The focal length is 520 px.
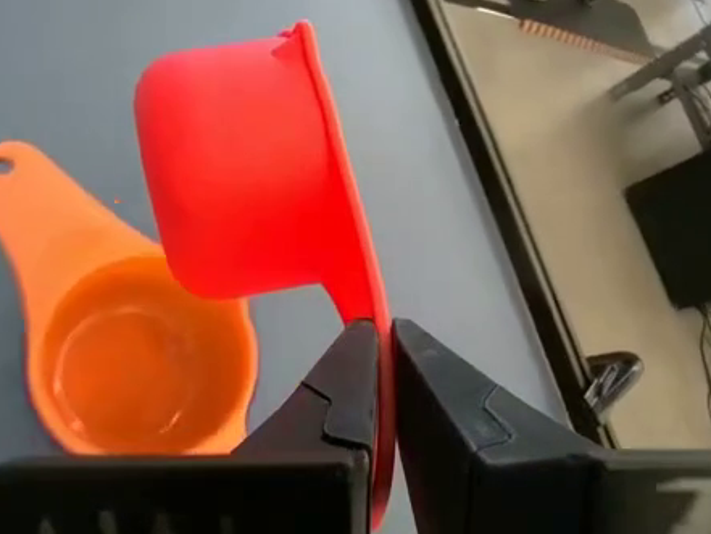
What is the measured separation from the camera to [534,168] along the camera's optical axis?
217.2 centimetres

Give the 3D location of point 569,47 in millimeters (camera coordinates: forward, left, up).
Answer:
(2786, -1136, 1163)

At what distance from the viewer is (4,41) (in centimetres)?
26.2

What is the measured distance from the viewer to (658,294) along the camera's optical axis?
233.1 centimetres

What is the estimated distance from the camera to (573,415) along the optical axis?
1.322ft

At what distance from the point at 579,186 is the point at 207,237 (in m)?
2.441

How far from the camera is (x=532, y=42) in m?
2.578

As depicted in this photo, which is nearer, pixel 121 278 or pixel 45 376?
pixel 45 376

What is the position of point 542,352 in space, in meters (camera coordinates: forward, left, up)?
(0.419, -0.148, -0.068)

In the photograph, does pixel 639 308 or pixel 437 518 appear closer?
pixel 437 518

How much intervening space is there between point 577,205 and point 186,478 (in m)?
2.437

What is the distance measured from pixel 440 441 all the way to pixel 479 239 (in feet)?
1.197

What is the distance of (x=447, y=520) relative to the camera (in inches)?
2.70

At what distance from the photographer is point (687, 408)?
2132 millimetres

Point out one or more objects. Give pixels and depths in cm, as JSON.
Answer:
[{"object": "red cup", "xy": [249, 175], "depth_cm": 12.6}, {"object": "orange cup", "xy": [137, 350], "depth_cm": 22.2}]

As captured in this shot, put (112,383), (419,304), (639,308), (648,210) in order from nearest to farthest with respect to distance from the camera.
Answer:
1. (112,383)
2. (419,304)
3. (639,308)
4. (648,210)

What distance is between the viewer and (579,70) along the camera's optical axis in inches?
108.26

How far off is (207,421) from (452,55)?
371 millimetres
